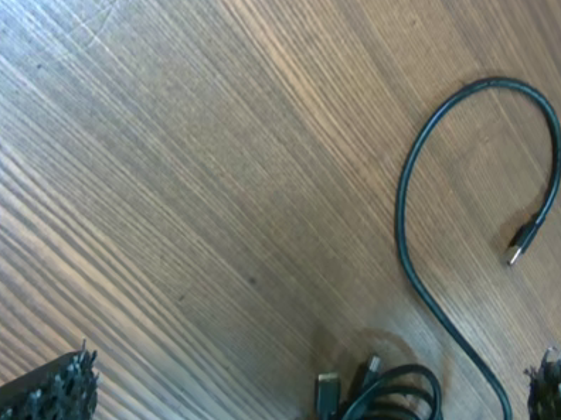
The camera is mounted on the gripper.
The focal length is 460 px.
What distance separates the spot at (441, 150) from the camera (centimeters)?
27.3 cm
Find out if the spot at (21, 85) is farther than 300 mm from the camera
nope
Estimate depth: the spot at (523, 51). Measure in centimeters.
26.8 cm
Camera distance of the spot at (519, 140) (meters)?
0.283 m
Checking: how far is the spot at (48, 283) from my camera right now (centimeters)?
24.3 cm
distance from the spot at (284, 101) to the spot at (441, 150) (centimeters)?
10.2 cm
